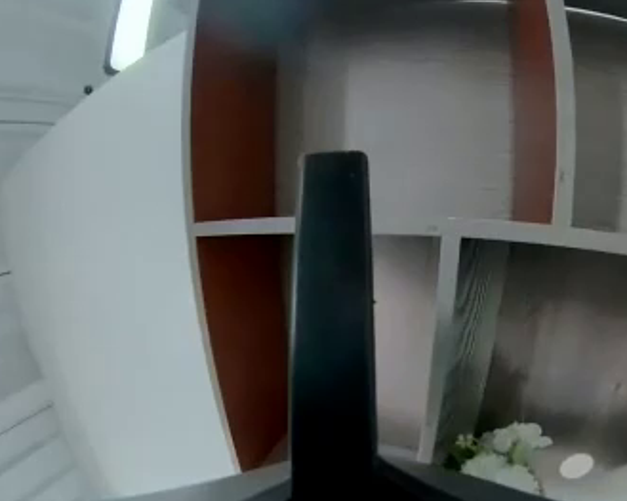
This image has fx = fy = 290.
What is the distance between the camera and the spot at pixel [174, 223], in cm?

47.0 centimetres.

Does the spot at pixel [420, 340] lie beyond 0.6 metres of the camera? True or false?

False.

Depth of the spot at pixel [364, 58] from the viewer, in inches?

12.0 inches.

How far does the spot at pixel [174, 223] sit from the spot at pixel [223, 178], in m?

0.235 metres.

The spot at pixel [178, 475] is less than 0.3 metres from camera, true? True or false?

False.

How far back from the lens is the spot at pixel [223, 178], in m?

0.283 metres.

